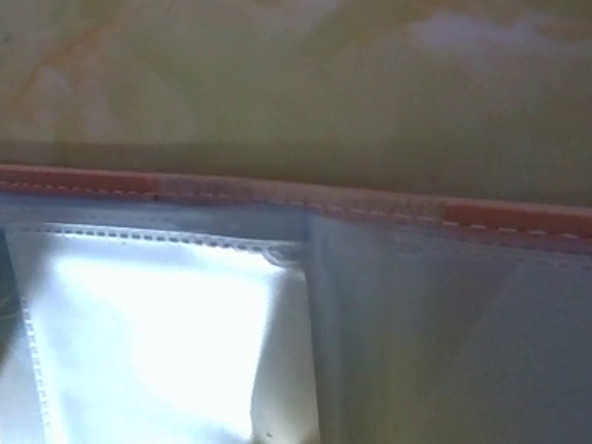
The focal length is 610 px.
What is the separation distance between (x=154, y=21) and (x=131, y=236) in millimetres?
32

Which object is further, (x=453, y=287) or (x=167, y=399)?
(x=167, y=399)

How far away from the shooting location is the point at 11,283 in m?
0.108

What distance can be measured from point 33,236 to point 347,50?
6.2 centimetres

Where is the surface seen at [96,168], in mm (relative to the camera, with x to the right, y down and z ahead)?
(-34, -9, 101)

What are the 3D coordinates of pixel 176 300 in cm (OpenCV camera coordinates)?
(-1.9, 1.2, 9.5)

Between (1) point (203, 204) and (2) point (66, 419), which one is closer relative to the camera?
(1) point (203, 204)

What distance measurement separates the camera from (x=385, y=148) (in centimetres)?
8.1

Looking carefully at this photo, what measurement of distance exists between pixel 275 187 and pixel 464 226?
0.026m

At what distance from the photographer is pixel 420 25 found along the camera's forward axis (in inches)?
2.97

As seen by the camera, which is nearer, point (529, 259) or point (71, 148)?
point (529, 259)

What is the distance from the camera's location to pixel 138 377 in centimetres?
10.3

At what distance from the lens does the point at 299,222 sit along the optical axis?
8.4cm

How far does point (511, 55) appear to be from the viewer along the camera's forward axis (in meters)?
0.072

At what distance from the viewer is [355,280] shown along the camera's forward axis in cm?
8.4

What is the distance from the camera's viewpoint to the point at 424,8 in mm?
75

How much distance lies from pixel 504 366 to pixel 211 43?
5.8 centimetres

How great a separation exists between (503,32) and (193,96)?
42mm

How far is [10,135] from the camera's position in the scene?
0.108m

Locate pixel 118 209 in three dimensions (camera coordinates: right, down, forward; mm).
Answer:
(-28, -2, 94)
